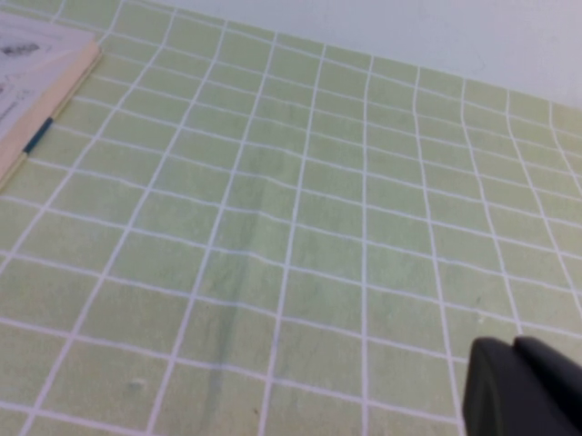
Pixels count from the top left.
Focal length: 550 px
Tell me how far into the scene pixel [315, 133] sits, measured from the camera. Give it in cm.
44.2 cm.

what depth is pixel [236, 173] at
Give it in cm.
38.2 cm.

Which is farther away in this picture, pixel [330, 222] or pixel [151, 285]?
Pixel [330, 222].

How far into the scene is pixel [531, 415], counting from the camera? Give it in cm.
8.5 cm.

How far is pixel [78, 179] from where the picture was taken? Give it in cm.
34.0 cm.

Depth estimate for pixel [134, 252], please. Give it in cm.
30.8 cm.

